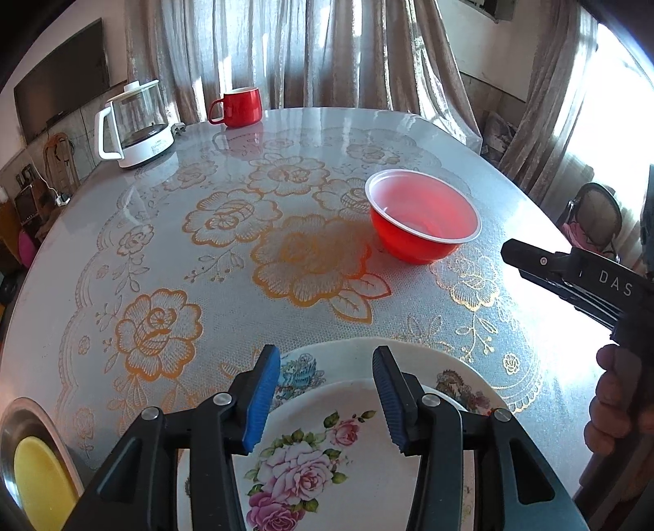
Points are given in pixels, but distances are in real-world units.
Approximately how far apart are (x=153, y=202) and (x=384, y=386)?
1.177 feet

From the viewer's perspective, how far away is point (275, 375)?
104mm

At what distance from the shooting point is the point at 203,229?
246 mm

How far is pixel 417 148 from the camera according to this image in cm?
42.3

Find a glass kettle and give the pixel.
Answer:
(135, 123)

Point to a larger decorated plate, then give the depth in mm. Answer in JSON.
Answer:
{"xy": [409, 355], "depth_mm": 133}

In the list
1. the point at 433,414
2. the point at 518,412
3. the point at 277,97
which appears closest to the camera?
the point at 433,414

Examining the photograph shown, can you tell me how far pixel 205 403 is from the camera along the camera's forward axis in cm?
7.2

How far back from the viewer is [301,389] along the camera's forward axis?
0.409 feet

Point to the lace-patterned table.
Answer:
[184,262]

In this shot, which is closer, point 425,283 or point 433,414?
point 433,414

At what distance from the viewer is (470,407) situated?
118mm

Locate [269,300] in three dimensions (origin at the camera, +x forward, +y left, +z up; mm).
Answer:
(197, 45, -12)

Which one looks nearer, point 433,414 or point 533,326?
point 433,414

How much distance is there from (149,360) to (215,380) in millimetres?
61

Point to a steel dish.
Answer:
(16, 425)

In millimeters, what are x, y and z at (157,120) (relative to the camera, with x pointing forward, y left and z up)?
(1100, 1103, 1084)

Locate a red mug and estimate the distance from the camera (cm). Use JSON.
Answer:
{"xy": [237, 106], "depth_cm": 41.0}

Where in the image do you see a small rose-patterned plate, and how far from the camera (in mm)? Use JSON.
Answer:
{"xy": [327, 449], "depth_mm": 118}

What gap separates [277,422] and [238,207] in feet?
0.777

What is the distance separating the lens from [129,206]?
0.906 feet

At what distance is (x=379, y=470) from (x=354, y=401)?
0.047 meters

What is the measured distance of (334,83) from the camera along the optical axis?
1.239 meters
